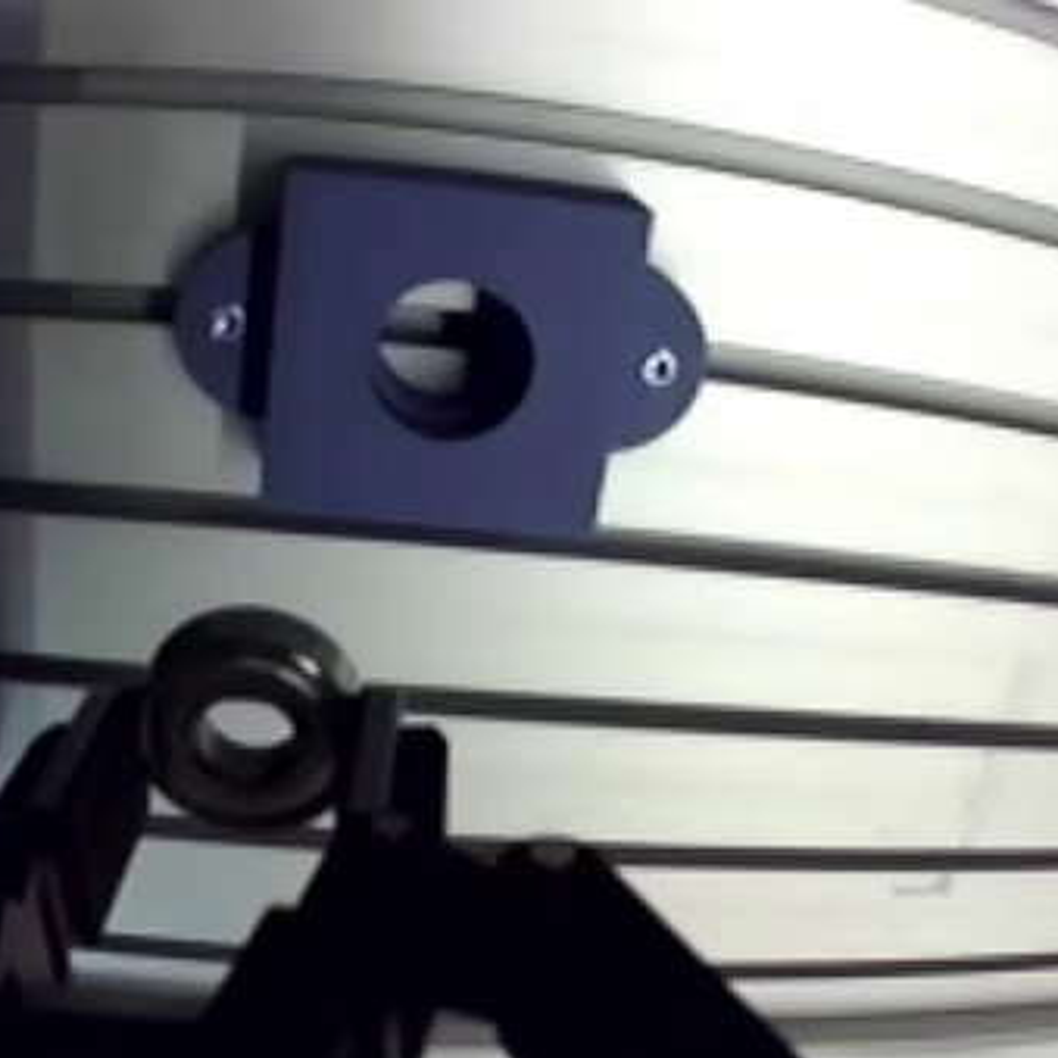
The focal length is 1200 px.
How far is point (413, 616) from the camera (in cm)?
30.3
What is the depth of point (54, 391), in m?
0.266
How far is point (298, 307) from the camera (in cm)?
23.6
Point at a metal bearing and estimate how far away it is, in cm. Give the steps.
Pixel: (241, 653)
Edges: (226, 820), (266, 609)
Size in pixels = sqrt((266 - 226)**2 + (820 - 609)**2) = 215 px
Actual size ~ 3.2 cm
Distance = focal length * actual size / size in pixels = 1200 * 3.2 / 215 = 17.9 cm
